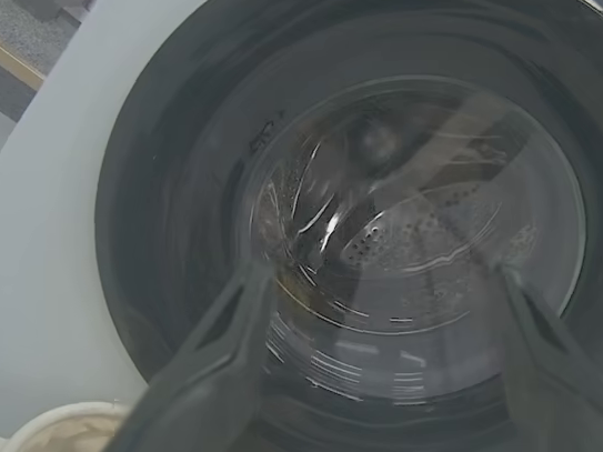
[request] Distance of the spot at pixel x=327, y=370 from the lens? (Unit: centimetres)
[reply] 52.2 centimetres from the camera.
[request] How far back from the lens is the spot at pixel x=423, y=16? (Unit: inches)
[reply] The depth is 14.2 inches.
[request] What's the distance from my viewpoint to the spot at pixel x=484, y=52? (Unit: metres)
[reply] Its depth is about 0.369 metres.
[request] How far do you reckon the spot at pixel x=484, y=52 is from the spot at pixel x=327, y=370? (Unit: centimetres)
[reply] roughly 31.5 centimetres
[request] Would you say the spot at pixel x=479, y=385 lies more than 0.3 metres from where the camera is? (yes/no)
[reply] yes
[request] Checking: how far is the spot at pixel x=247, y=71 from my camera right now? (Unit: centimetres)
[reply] 39.5 centimetres or so.
